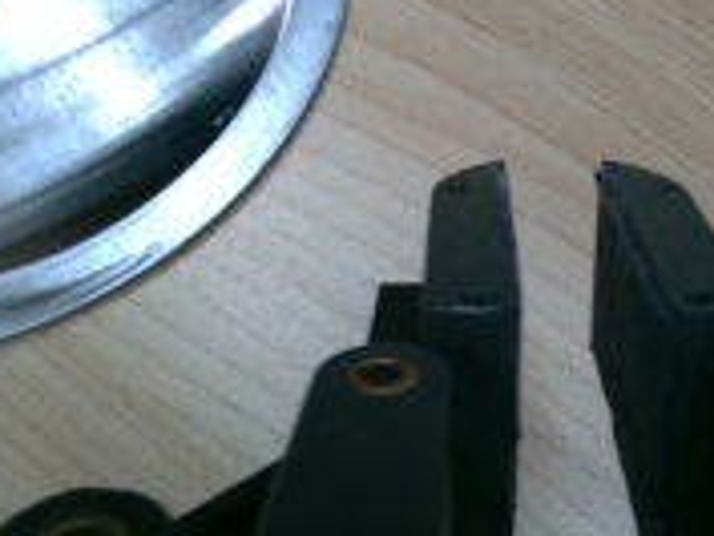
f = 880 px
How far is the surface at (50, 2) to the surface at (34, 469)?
8 cm

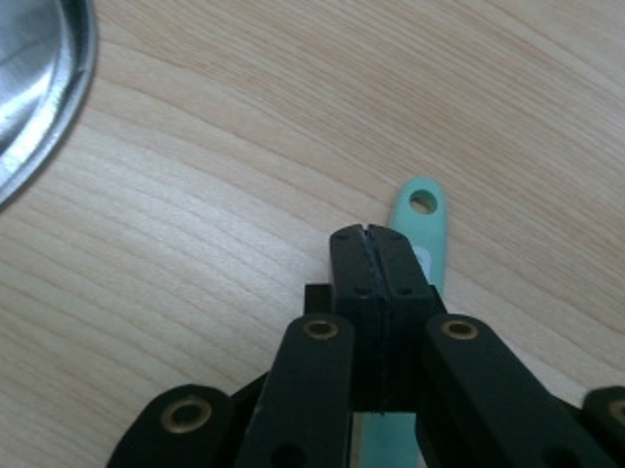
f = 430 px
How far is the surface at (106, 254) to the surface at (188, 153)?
4 cm

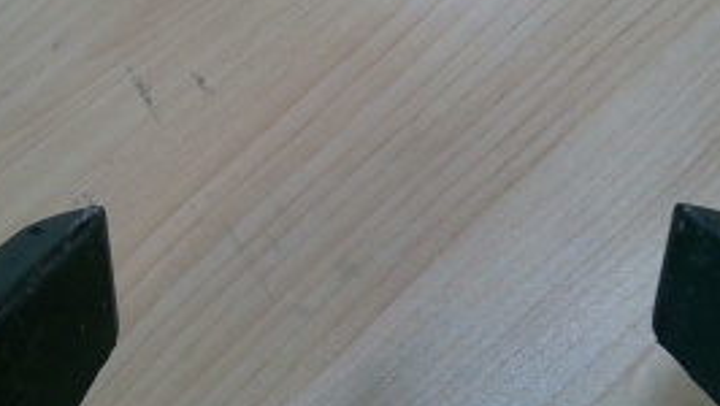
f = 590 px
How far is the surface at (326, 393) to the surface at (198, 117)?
11 cm

